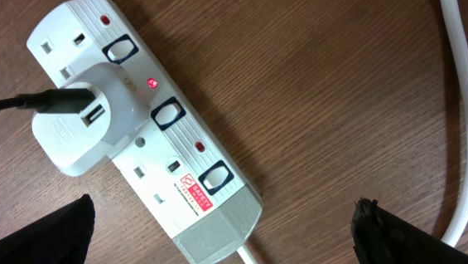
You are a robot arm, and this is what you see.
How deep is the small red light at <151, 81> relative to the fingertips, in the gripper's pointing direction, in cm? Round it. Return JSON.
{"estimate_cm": 10}
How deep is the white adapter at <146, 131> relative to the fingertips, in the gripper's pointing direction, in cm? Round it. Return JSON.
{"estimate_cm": 9}
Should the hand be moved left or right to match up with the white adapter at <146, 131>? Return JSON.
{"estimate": "left"}
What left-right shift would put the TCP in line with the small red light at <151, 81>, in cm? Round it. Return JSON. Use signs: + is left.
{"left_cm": 5}
